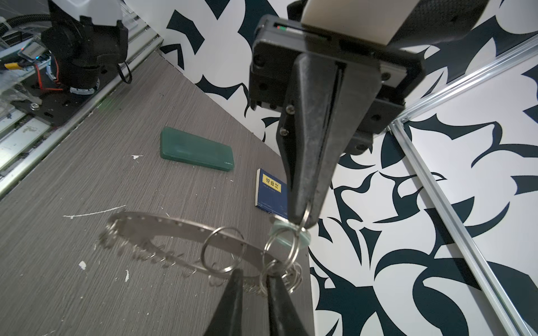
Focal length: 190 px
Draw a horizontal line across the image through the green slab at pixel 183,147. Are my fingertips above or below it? below
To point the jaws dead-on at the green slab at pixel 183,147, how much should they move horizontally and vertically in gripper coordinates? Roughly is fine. 0.17 m left; 0.07 m down
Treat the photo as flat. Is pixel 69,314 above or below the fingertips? below
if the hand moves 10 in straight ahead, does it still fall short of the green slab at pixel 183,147 yes
